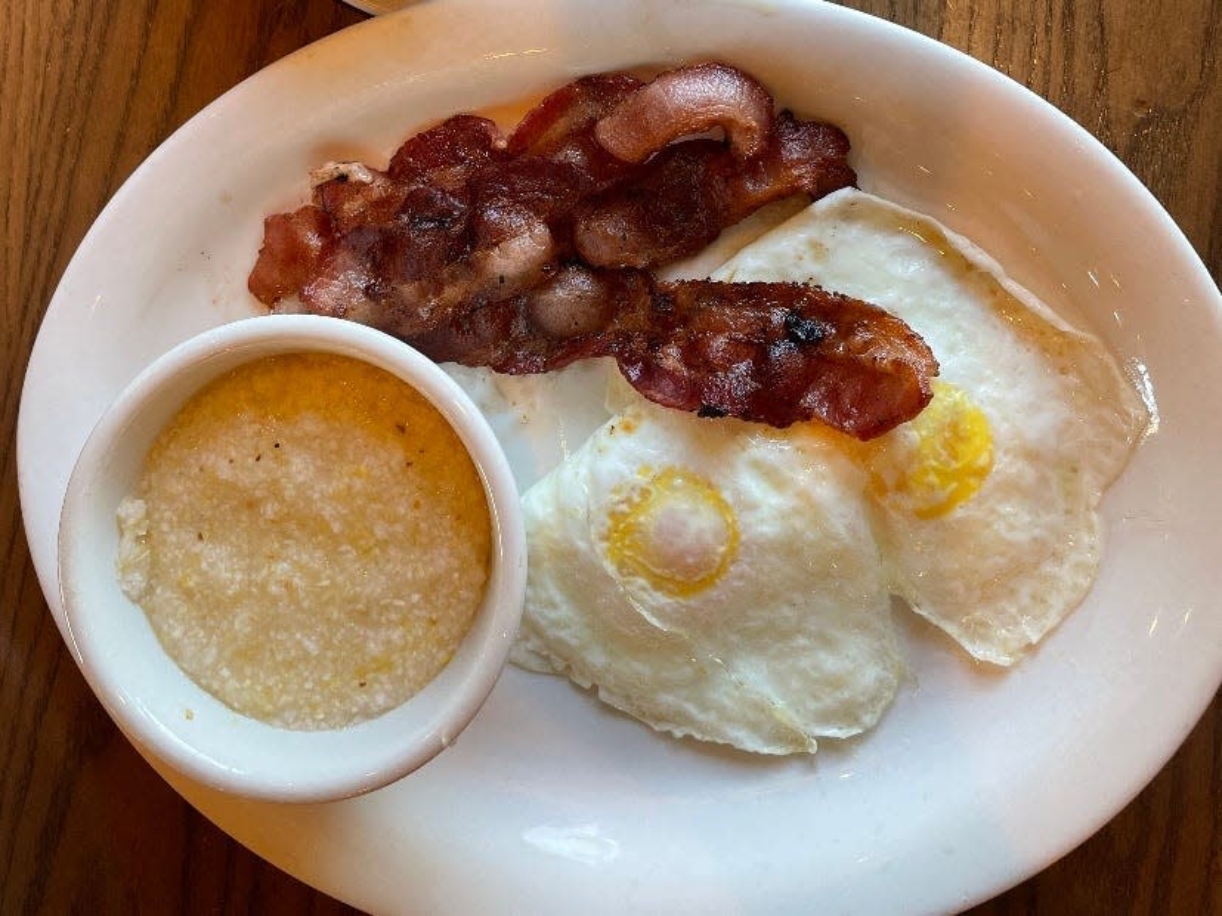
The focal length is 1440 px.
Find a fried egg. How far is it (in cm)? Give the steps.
Location: (980, 424)
Edge pixels: (865, 194), (1060, 619)
Size in the image = sqrt((1060 - 865)^2 + (619 - 194)^2) = 468 px
Physical size ≈ 11.4 cm
Depth = focal length * physical size / size in the image = 1440 * 11.4 / 468 = 35.1 cm
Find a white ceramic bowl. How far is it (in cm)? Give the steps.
Location: (152, 670)
Edge pixels: (166, 355), (361, 789)
Size in the image = sqrt((361 - 166)^2 + (789 - 355)^2) = 476 px
Physical size ≈ 10.4 cm
Depth = focal length * physical size / size in the image = 1440 * 10.4 / 476 = 31.5 cm
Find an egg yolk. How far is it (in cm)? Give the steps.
Location: (934, 455)
Edge pixels: (891, 504), (977, 407)
Size in the image = sqrt((977 - 891)^2 + (504 - 407)^2) = 130 px
Physical size ≈ 3.1 cm
Depth = focal length * physical size / size in the image = 1440 * 3.1 / 130 = 34.3 cm
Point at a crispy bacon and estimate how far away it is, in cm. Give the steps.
Location: (593, 241)
Edge pixels: (274, 217), (924, 347)
Size in the image = sqrt((924 - 274)^2 + (347 - 217)^2) = 663 px
Physical size ≈ 16.1 cm
Depth = focal length * physical size / size in the image = 1440 * 16.1 / 663 = 35.0 cm
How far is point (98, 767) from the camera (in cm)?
38.3
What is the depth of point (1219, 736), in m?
0.376
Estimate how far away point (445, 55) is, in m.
0.346
